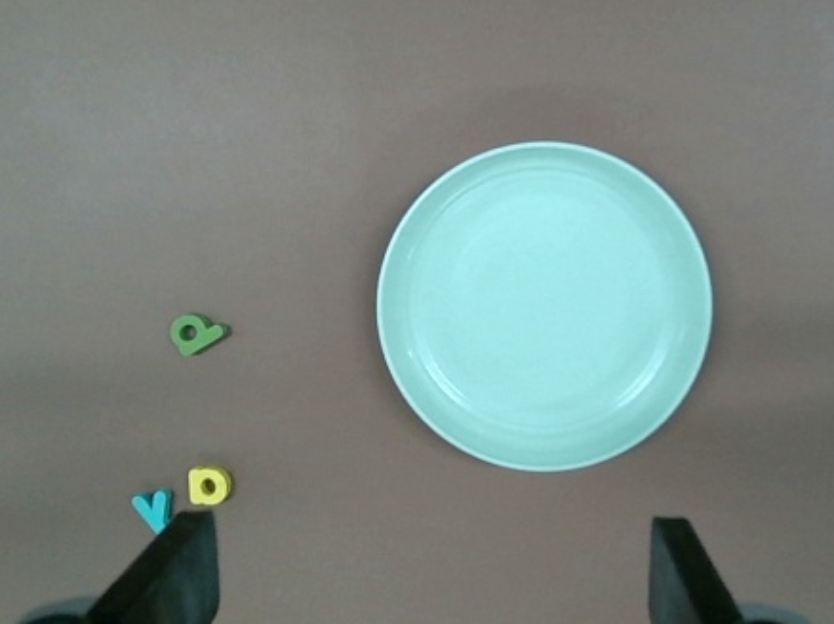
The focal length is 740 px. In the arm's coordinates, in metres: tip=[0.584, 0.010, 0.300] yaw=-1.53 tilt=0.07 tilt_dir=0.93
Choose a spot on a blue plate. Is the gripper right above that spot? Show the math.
Blue plate: at (545, 290)
Where the gripper would land: (493, 328)
Error right in the picture ≈ 0.032 m
Error up in the picture ≈ 0.024 m
Picture right, in the arm's axes = (cos(yaw), sin(yaw)) = (cos(-1.53), sin(-1.53)) = (0.041, -0.999)
Picture up, in the arm's axes = (-sin(yaw), cos(yaw)) = (0.999, 0.041)
Move = error right × picture right + error up × picture up = 0.032 × (0.041, -0.999) + 0.024 × (0.999, 0.041) = (0.025, -0.031) m
Target = tip + move = (0.584, 0.010) + (0.025, -0.031) = (0.609, -0.021) m
Distance to move = √(0.025² + (-0.031)²) = 0.040 m
Lined up (within 0.02 m)? 0.040 ≥ 0.02, so no
